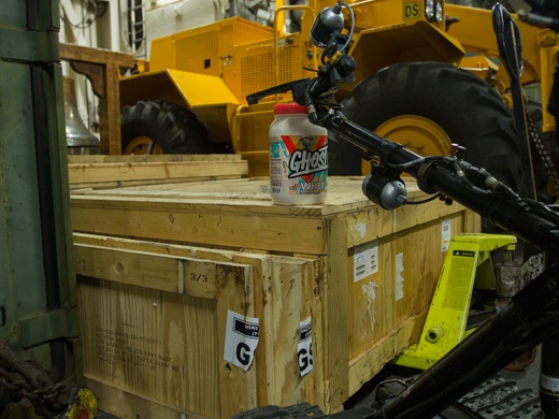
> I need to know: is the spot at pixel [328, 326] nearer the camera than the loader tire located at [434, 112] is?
Yes.
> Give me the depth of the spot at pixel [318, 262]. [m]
Approximately 2.600 m.
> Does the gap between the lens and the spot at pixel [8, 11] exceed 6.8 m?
No.
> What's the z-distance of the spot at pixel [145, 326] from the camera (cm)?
Approximately 292.0 cm.
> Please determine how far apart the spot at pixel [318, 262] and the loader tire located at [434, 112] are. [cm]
Approximately 264.0 cm.
